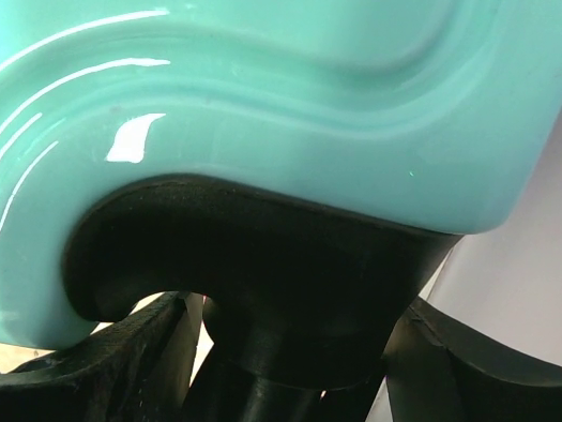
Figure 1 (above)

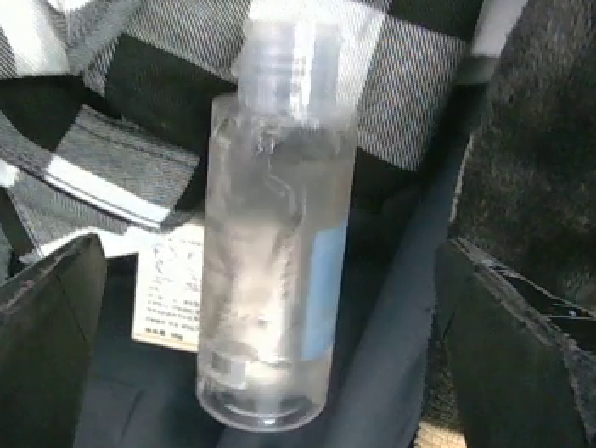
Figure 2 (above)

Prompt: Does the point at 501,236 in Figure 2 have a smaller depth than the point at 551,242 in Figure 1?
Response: yep

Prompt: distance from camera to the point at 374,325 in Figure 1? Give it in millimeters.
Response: 88 millimetres

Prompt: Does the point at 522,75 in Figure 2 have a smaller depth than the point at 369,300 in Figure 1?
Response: nope

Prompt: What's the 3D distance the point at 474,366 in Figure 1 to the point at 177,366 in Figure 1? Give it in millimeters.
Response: 66 millimetres

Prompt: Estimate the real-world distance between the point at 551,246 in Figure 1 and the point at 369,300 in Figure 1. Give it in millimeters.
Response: 287 millimetres

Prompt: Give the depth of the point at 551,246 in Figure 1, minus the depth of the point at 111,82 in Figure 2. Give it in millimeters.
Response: 131 millimetres

